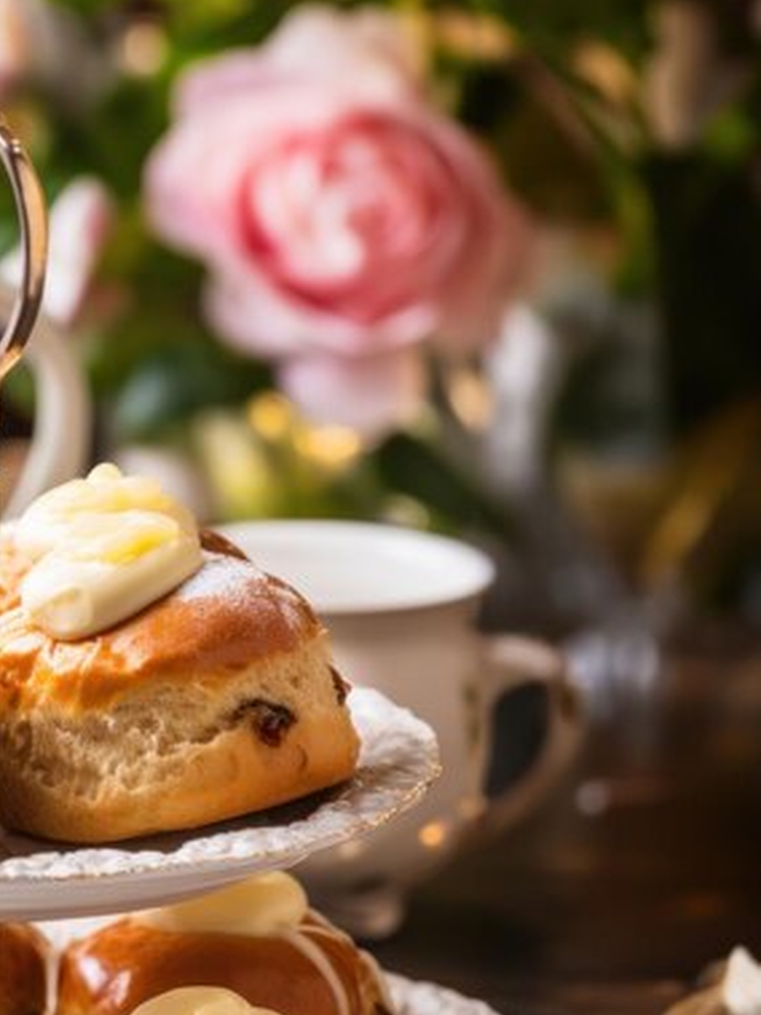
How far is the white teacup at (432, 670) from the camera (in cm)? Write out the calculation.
Edge pixels: (284, 519), (383, 939)
Actual size: about 10.6 cm
Apparent size = sqrt((383 - 284)^2 + (939 - 519)^2) = 432 px
Focal length: about 4440 px
Depth = focal length * actual size / apparent size = 4440 * 10.6 / 432 = 108.9 cm
